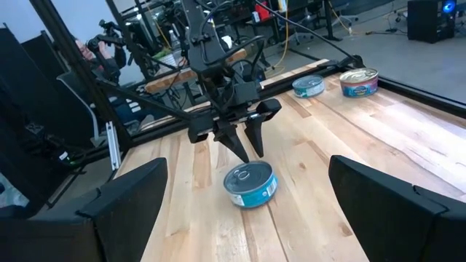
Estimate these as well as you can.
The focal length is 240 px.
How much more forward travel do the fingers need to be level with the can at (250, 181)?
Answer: 23.9 cm
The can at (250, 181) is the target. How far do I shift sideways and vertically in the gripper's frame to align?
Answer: 1.8 cm to the right, then 16.0 cm down
